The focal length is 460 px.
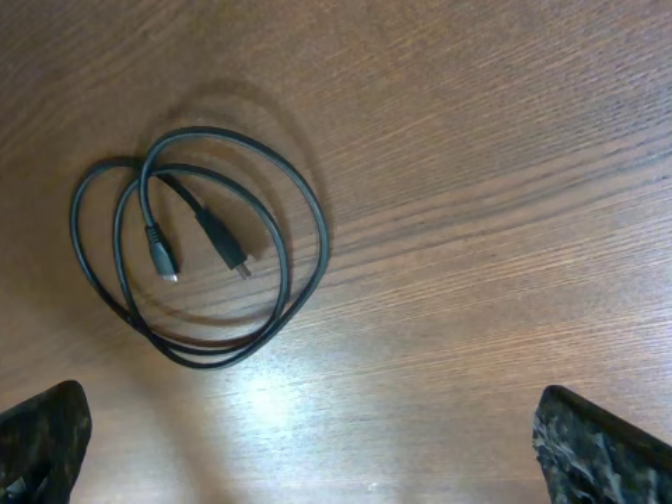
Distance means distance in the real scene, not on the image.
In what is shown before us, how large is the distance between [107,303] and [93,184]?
3.93 inches

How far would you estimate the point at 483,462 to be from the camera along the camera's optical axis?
315 millimetres

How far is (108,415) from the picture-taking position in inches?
16.89

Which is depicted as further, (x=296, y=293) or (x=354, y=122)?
(x=296, y=293)

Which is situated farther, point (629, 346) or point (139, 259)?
point (139, 259)

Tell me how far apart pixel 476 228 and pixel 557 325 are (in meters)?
0.072

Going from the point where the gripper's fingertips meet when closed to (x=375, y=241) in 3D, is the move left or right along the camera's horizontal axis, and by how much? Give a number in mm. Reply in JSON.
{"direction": "right", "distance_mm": 28}

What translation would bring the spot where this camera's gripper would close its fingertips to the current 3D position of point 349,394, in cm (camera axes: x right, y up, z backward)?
(1.5, -6.6, -22.8)

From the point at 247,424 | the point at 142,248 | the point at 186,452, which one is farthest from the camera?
the point at 186,452

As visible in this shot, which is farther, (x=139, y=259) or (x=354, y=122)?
(x=139, y=259)

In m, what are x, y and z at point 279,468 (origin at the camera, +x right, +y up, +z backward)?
(-0.049, -0.185, -0.385)

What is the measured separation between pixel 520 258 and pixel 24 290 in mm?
397

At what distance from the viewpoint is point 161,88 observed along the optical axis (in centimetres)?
26.1

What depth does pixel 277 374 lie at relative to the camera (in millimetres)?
335

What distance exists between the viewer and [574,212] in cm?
22.7

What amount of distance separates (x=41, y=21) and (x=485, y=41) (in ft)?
0.842

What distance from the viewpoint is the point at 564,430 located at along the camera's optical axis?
86 mm

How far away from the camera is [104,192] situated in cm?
30.7

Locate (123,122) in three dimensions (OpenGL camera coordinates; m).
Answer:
(-0.134, 0.082, -0.278)

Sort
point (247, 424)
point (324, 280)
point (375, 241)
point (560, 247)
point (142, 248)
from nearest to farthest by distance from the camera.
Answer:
point (560, 247) → point (375, 241) → point (324, 280) → point (142, 248) → point (247, 424)

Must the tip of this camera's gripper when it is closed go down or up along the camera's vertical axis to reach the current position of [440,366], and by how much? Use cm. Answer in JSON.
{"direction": "down", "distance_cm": 3.7}

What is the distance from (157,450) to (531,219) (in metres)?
0.394

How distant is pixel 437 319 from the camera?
0.904ft

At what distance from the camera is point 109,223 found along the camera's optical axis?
12.54 inches

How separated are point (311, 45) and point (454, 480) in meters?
0.304

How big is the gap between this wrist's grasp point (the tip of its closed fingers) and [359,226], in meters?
0.177

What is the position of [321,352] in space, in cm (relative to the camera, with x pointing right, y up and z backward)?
(-1.0, -6.9, -31.3)
